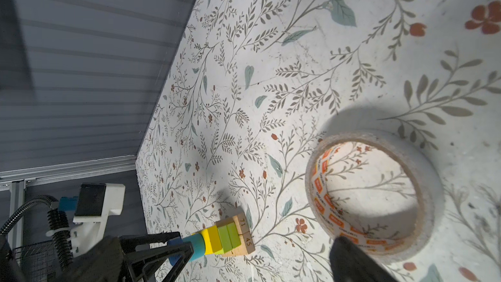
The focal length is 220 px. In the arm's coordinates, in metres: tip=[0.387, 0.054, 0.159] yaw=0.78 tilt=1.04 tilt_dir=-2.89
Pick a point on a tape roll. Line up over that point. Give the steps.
Tape roll: pixel (398, 184)
Where the gripper would land: (371, 187)
Offset right in the image ≈ 0.018 m
Offset up in the image ≈ 0.006 m
Image right, in the arm's axes = (cos(yaw), sin(yaw)) = (cos(0.78), sin(0.78)) = (0.711, 0.703)
Image up, in the arm's axes = (-sin(yaw), cos(yaw)) = (-0.703, 0.711)
Move = offset right × image right + offset up × image up = 0.018 × (0.711, 0.703) + 0.006 × (-0.703, 0.711) = (0.009, 0.017) m
Goal = tip + move = (0.387, 0.054) + (0.009, 0.017) = (0.396, 0.071) m
Distance to move = √(0.009² + 0.017²) = 0.019 m
Lined up before moving (within 0.02 m)? 0.019 < 0.02, so yes
